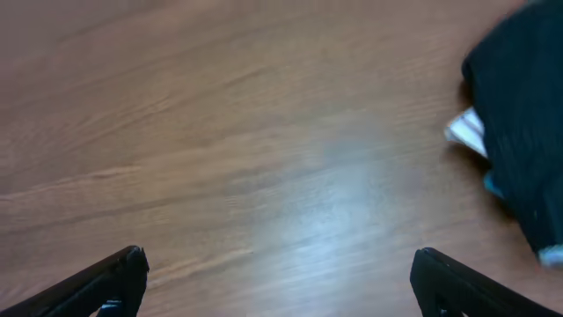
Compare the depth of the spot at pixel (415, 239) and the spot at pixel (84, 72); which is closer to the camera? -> The spot at pixel (415, 239).
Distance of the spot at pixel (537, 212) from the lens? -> About 24.5 cm.
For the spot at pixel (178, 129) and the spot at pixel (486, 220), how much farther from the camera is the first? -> About 16.0 cm.
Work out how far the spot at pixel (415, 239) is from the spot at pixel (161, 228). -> About 33.1 cm.
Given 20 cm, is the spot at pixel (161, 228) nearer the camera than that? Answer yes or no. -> No.
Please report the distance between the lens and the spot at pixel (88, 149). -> About 50.1 cm.
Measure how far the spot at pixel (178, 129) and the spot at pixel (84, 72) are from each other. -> About 30.0 cm.
